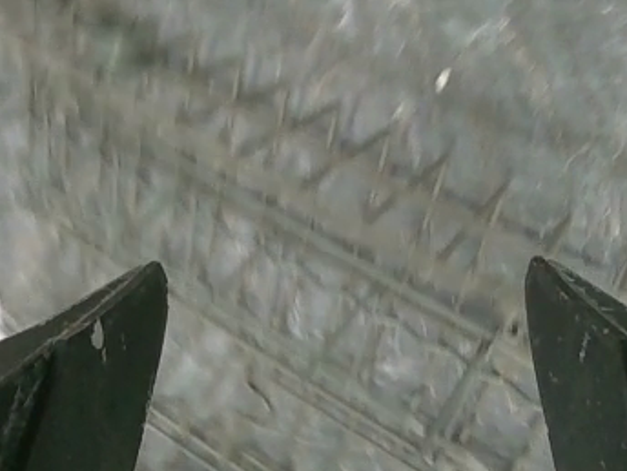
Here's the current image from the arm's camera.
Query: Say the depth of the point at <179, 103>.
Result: 0.392 metres
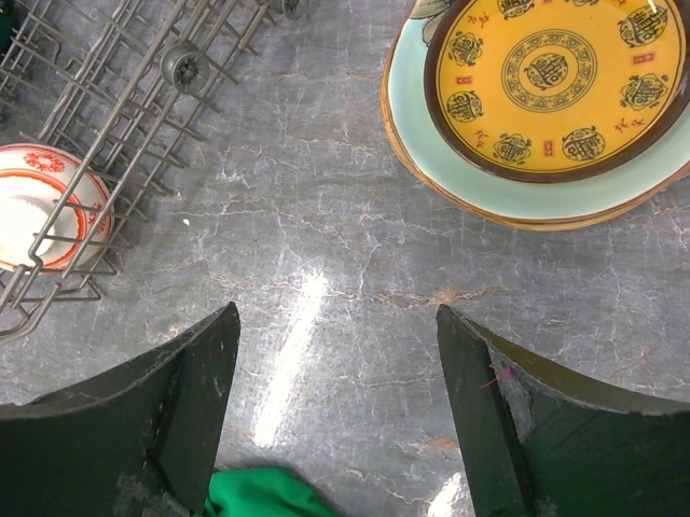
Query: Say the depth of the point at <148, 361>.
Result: 0.096 metres
